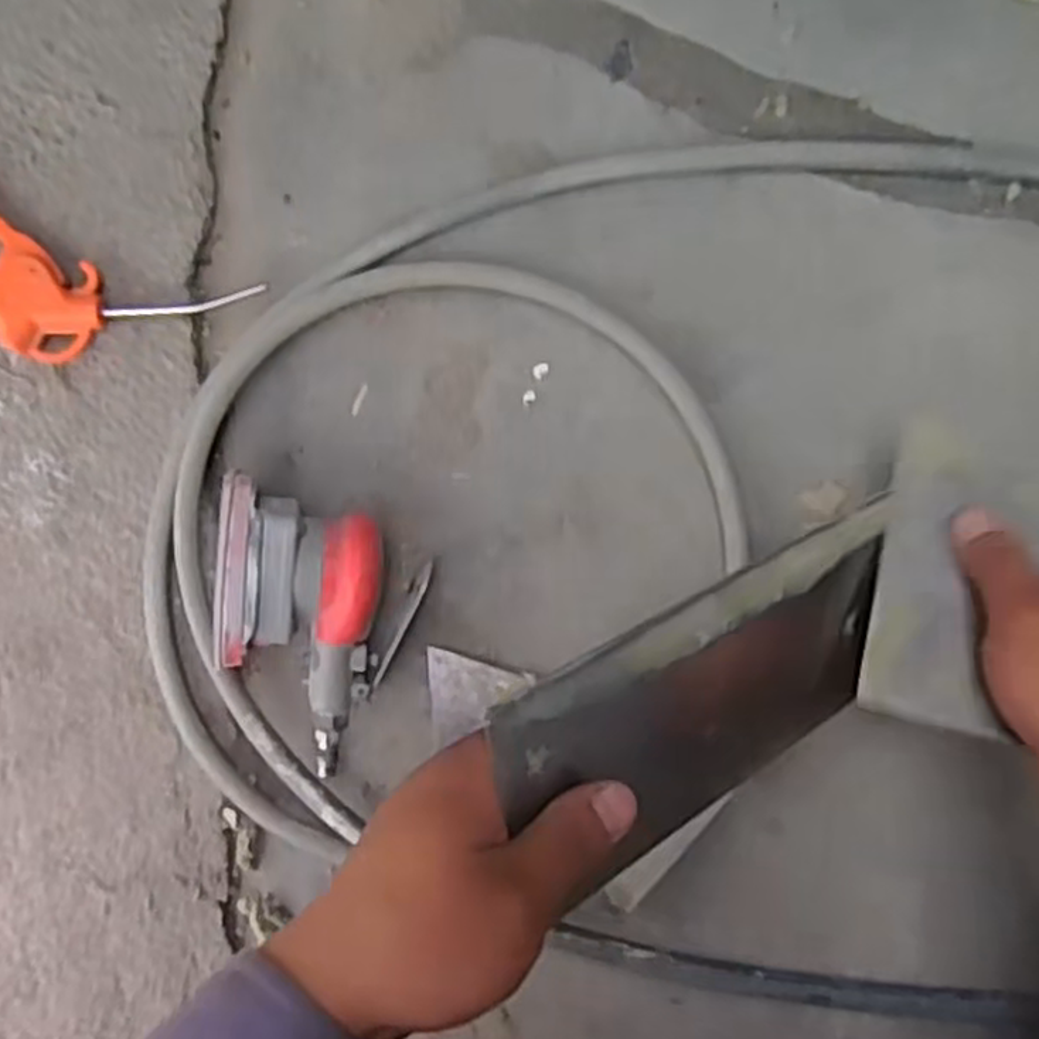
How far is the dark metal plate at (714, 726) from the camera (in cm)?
40.1
